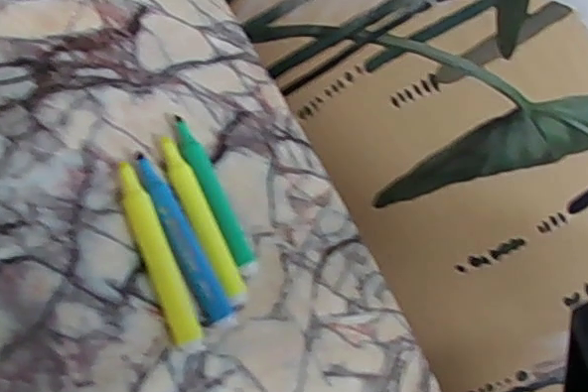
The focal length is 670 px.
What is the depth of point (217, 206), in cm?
45.0
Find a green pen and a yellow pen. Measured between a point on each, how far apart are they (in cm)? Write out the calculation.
Green pen: pixel (192, 150), depth: about 45.6 cm
Yellow pen: pixel (138, 209), depth: about 38.9 cm
Difference in the image plane: about 5.4 cm
Depth difference = 45.6 - 38.9 = 6.7 cm
Straight-line distance = sqrt(difference in the image plane^2 + depth difference^2) = sqrt(5.4^2 + 6.7^2) = 8.6 cm
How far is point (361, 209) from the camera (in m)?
0.71
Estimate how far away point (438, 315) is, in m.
0.72
